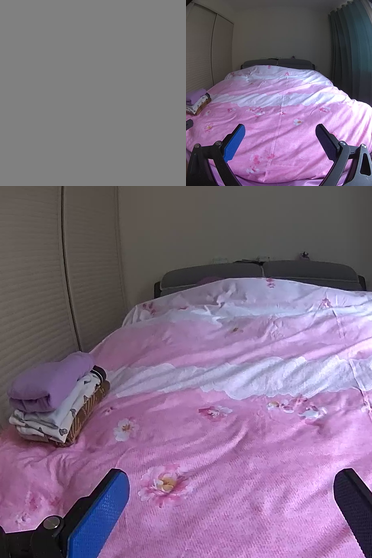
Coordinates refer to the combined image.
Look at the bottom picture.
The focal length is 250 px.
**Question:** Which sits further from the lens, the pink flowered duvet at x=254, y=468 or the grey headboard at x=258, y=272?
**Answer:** the grey headboard

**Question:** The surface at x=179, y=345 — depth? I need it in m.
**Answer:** 0.803 meters

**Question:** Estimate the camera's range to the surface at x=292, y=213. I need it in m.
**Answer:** 1.849 meters

